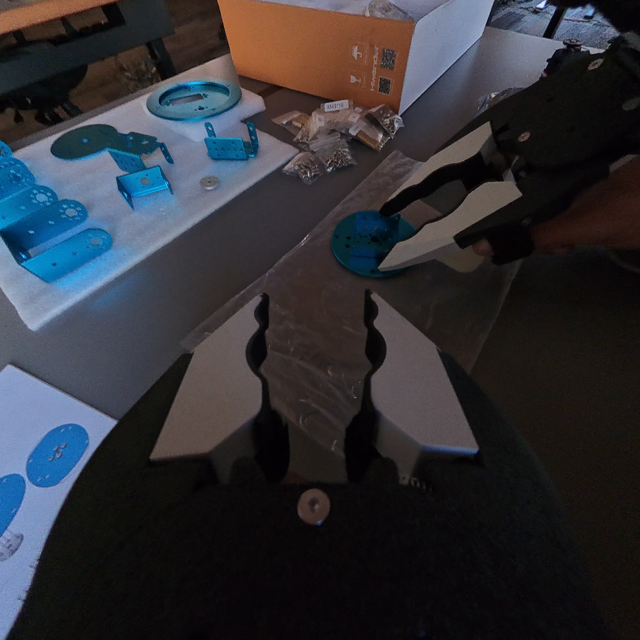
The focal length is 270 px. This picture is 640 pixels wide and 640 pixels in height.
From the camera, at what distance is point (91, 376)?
0.195 m

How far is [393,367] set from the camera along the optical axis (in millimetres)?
87

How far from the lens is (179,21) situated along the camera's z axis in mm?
2698

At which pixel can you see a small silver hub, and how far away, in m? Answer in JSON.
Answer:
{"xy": [209, 183], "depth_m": 0.287}

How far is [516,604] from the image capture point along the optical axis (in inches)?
1.54

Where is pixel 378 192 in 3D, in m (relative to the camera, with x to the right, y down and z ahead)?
(0.061, -0.134, 0.282)

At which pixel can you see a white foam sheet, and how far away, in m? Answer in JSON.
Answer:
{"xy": [104, 277], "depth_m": 0.236}

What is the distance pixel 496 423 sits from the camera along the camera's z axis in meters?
0.069

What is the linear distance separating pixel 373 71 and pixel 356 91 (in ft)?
0.106

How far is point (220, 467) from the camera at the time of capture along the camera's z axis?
6.4 centimetres

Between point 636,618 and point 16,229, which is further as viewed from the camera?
point 16,229

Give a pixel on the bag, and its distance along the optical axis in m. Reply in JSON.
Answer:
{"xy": [311, 346], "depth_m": 0.201}

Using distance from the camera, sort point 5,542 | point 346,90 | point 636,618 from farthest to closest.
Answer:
point 346,90 → point 5,542 → point 636,618

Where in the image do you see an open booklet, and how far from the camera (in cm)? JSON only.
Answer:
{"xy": [34, 433], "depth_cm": 17.7}

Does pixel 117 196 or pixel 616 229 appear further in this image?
pixel 117 196

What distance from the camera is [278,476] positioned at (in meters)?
0.161

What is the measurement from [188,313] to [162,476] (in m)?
0.181

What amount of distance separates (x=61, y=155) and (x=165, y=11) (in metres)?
0.944

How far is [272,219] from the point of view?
0.883 ft

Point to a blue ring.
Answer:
(194, 100)

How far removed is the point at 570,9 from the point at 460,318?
4319 mm

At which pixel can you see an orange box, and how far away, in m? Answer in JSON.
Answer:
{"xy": [311, 45], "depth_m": 0.341}

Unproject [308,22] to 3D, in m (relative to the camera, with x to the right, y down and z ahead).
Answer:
(-0.014, -0.359, 0.325)
